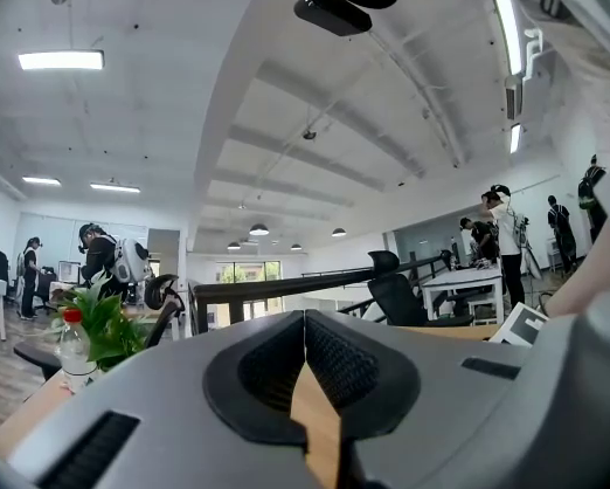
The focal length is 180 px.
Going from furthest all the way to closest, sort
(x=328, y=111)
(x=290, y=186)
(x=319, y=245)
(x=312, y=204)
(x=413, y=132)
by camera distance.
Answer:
(x=319, y=245)
(x=312, y=204)
(x=290, y=186)
(x=413, y=132)
(x=328, y=111)

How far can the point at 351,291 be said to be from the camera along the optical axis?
256.47 inches

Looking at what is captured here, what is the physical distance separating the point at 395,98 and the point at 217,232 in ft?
22.091

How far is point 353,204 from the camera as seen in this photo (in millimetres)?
6581

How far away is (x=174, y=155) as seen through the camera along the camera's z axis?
3040mm

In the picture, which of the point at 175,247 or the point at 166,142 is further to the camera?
the point at 175,247

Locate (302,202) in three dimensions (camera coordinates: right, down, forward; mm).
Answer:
(-102, -1445, 6029)

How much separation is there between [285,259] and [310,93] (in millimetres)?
5749

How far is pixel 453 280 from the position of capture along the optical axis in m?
1.568

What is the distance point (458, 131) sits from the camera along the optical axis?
2.607m

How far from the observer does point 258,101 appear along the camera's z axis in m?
2.231

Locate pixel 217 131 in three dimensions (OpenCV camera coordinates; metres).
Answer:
(-0.687, -0.872, 1.137)

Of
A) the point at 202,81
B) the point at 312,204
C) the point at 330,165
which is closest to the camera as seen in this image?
the point at 202,81

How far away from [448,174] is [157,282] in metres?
6.342

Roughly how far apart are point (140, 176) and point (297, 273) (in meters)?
6.146

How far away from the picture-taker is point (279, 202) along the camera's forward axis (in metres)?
5.867

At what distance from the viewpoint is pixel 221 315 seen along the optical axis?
6212mm

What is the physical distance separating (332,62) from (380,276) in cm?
266.6

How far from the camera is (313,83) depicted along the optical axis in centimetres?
197.4

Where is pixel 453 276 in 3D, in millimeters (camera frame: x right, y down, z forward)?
(1759, 419, 1744)

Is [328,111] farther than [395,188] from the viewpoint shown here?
No

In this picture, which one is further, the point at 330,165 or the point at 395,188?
the point at 395,188

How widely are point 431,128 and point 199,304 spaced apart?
4.173 meters
